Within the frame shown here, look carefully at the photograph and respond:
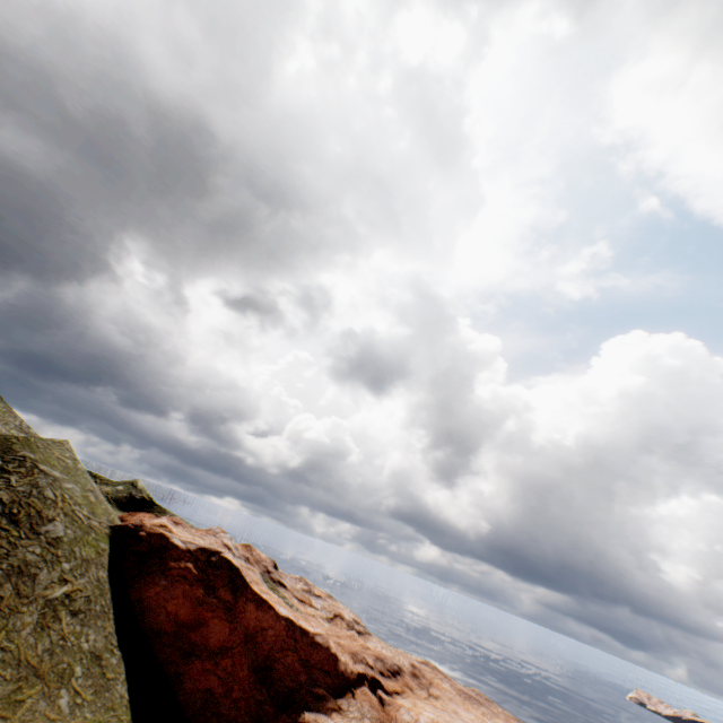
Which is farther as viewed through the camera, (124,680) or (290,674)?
(290,674)

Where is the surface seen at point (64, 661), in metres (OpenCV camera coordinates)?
(-16.56, 16.75, 20.19)

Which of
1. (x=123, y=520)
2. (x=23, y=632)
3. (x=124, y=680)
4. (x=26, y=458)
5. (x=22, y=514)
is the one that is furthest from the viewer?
(x=123, y=520)

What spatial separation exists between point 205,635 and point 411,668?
2592 cm

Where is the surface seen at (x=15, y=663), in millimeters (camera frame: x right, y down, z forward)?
(-17345, 15138, 18109)

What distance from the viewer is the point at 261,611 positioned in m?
29.3

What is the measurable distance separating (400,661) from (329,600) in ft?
47.9

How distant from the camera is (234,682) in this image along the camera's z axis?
25797 mm

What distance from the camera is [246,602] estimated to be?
96.8 feet

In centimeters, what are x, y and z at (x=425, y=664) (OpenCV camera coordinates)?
(767, 3645, 4344)

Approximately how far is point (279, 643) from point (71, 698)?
1438cm

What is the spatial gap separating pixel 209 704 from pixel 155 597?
27.0 ft

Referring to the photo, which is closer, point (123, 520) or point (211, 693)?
point (211, 693)

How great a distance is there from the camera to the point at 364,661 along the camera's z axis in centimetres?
3516

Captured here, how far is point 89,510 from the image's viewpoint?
29281 mm

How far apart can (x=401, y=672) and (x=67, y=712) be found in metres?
31.7

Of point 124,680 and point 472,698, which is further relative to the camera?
point 472,698

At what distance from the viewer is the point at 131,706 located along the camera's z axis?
21578 millimetres

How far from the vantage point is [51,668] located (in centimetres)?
1936

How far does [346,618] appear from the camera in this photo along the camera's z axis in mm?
48969

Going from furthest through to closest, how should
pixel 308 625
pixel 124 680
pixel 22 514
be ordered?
pixel 308 625 > pixel 22 514 > pixel 124 680

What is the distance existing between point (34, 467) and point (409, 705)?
3882cm

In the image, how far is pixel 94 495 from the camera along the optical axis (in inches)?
1221
